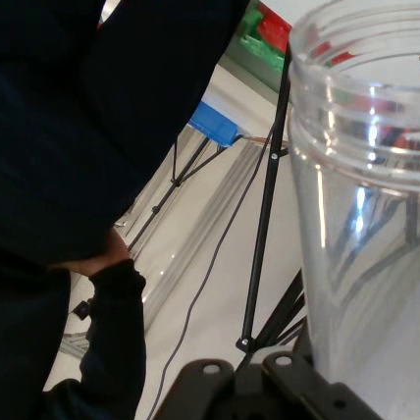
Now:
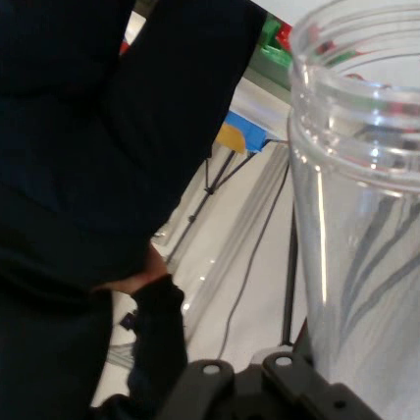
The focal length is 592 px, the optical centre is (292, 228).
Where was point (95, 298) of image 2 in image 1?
[53, 276]
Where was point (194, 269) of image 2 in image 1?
[154, 262]
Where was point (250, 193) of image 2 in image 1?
[217, 188]
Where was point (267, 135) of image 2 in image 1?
[239, 131]
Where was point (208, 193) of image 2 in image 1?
[174, 185]
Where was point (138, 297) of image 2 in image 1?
[97, 280]
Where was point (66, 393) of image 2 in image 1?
[16, 373]
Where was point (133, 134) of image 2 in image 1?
[105, 112]
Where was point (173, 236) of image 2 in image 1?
[134, 226]
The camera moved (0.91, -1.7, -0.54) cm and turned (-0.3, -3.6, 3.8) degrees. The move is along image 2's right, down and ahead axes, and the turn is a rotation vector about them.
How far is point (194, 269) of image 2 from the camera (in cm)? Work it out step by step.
In image 1: (154, 262)
Lens distortion: small
Without the rotation = (154, 262) rotated by (0.3, 3.6, -3.8) degrees = (195, 266)
Disparity in y = 266 - 269 = -3 px, too small to triangulate
Depth by eye ~ 302.1 cm
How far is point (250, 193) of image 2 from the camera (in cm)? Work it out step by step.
In image 1: (217, 188)
Lens distortion: small
Without the rotation = (217, 188) rotated by (0.3, 3.6, -3.8) degrees = (252, 189)
Disparity in y = 189 - 193 = -4 px, too small to triangulate
Depth by eye ~ 284.3 cm
